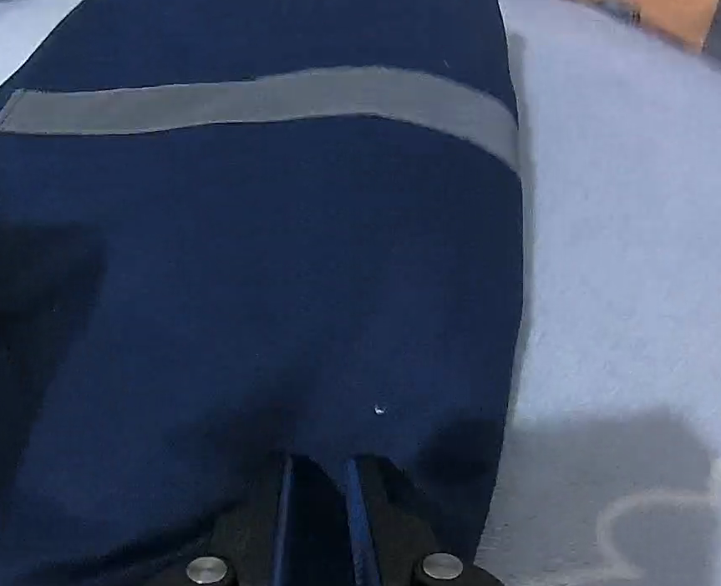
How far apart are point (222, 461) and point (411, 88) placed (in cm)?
13.2

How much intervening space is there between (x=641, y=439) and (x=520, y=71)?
22.9cm

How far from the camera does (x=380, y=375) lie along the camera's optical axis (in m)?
0.120

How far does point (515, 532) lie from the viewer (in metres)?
0.113

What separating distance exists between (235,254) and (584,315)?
0.111 m

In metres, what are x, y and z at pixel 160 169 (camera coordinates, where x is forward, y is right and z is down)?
(0.150, -0.061, -0.040)

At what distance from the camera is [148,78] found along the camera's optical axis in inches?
6.91

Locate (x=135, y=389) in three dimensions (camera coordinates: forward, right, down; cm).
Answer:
(11.5, -5.4, 2.3)

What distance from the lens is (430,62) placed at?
0.174 m

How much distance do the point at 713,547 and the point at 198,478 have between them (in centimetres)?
14.1

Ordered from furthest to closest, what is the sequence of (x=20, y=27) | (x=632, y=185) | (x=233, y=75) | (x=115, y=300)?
(x=20, y=27) > (x=632, y=185) > (x=233, y=75) > (x=115, y=300)

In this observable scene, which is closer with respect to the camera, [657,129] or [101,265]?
[101,265]

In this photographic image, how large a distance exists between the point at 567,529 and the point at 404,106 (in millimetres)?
135

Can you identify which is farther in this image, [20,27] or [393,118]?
[20,27]

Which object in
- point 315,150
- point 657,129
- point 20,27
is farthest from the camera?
point 20,27

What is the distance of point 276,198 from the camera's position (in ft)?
0.467

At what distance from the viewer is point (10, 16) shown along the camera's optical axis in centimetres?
40.7

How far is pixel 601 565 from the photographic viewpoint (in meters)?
0.107

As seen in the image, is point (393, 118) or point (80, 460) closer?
point (80, 460)

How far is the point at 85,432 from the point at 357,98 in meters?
0.131

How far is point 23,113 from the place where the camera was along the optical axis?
168 mm

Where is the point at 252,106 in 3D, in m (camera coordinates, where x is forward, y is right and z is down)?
(0.164, -0.035, -0.064)

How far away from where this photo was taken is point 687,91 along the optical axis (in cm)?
29.6
